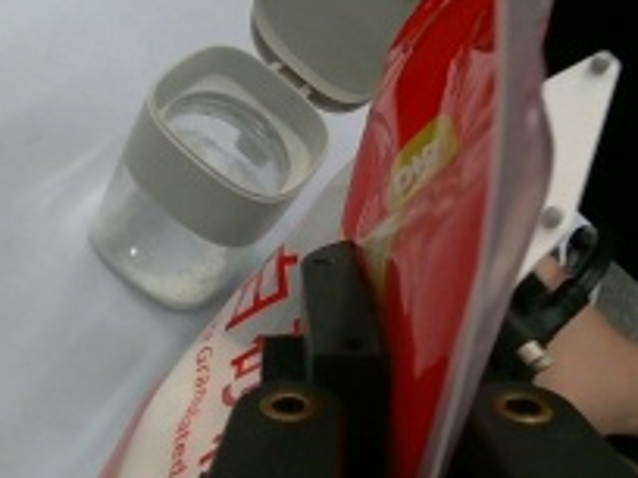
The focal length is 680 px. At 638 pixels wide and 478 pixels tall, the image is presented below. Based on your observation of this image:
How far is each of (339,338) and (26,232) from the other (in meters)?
0.278

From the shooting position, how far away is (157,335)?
0.329m

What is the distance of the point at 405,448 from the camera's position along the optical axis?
7.9 centimetres

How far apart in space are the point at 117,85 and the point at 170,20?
7.8cm

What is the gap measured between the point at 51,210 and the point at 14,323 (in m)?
0.065

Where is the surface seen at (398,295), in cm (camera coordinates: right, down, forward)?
(1.0, 0.7, 8.9)

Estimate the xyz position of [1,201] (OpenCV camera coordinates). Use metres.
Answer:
(-0.155, -0.018, 0.326)

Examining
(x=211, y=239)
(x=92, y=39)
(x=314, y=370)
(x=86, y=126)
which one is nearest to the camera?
(x=314, y=370)

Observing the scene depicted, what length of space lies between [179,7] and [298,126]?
7.77 inches

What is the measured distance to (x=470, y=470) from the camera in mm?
72

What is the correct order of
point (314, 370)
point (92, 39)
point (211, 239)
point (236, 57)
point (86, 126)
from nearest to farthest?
1. point (314, 370)
2. point (211, 239)
3. point (236, 57)
4. point (86, 126)
5. point (92, 39)

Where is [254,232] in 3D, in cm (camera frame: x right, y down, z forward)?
(-2.8, -0.2, 29.3)

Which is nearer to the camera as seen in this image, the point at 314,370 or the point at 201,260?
the point at 314,370

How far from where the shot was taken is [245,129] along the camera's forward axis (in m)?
0.329

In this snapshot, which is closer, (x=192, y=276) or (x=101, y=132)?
(x=192, y=276)

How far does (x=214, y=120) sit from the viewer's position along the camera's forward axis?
0.330 metres

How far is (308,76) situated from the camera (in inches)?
12.65

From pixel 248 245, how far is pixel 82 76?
6.70 inches

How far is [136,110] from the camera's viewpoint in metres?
0.399

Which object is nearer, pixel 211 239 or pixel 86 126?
pixel 211 239

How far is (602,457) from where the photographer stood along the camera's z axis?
67 millimetres

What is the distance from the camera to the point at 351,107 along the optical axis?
1.045 feet

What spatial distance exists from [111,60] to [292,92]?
0.503ft
